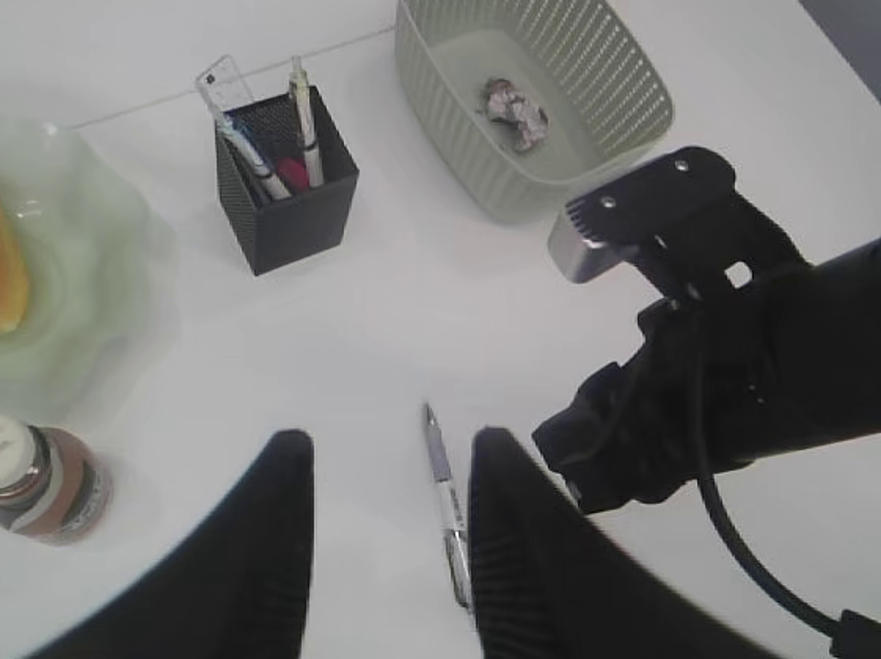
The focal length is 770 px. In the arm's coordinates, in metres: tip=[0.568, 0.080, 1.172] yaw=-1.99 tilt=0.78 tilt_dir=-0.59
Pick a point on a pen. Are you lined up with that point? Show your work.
Pen: pixel (445, 520)
Where the gripper would land if lowered straight down: (278, 578)
Error right in the image: about 0.108 m
Error up in the image: about 0.037 m
Image right, in the arm's axes = (cos(yaw), sin(yaw)) = (cos(-1.99), sin(-1.99)) = (-0.407, -0.913)
Image up, in the arm's axes = (-sin(yaw), cos(yaw)) = (0.913, -0.407)
Move = error right * image right + error up * image up = 0.108 * (-0.407, -0.913) + 0.037 * (0.913, -0.407) = (-0.010, -0.114) m
Goal = tip + move = (0.568, 0.080) + (-0.010, -0.114) = (0.558, -0.034) m
Distance to move = sqrt((-0.010)^2 + (-0.114)^2) = 0.114 m
Lined up (within 0.02 m)? 0.114 >= 0.02, so no
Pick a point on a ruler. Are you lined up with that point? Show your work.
Ruler: pixel (225, 105)
Where the gripper would land if lowered straight down: (278, 578)
Error right in the image: about -0.056 m
Error up in the image: about 0.272 m
Image right, in the arm's axes = (cos(yaw), sin(yaw)) = (cos(-1.99), sin(-1.99)) = (-0.407, -0.913)
Image up, in the arm's axes = (-sin(yaw), cos(yaw)) = (0.913, -0.407)
Move = error right * image right + error up * image up = -0.056 * (-0.407, -0.913) + 0.272 * (0.913, -0.407) = (0.271, -0.060) m
Goal = tip + move = (0.568, 0.080) + (0.271, -0.060) = (0.839, 0.020) m
Distance to move = sqrt(0.271^2 + (-0.060)^2) = 0.278 m
Lined up (within 0.02 m)? 0.278 >= 0.02, so no
